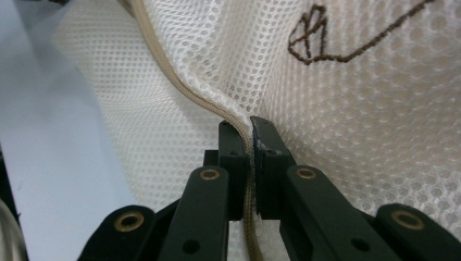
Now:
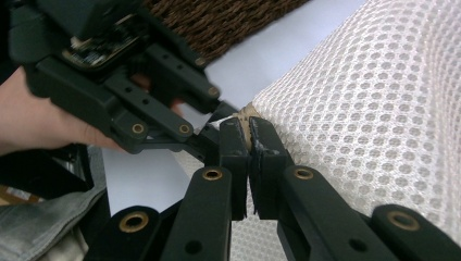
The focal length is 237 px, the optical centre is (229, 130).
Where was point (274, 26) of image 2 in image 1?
out of view
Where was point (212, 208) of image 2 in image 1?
on the gripper
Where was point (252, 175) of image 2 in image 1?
on the gripper
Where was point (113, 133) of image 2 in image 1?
moved
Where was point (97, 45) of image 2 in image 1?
moved
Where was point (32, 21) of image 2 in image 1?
out of view
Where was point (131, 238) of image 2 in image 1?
on the gripper
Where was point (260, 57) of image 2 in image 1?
out of view
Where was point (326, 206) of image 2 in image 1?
on the gripper
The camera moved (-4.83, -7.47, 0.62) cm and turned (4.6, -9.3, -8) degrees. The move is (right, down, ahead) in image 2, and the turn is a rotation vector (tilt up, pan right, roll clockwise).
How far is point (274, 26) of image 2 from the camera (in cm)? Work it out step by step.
Match in image 1: out of view, so can't triangulate
Depth ~ 23.9 cm
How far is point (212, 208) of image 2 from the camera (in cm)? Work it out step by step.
Match in image 1: it moves with the camera, so can't triangulate
Depth ~ 5.7 cm
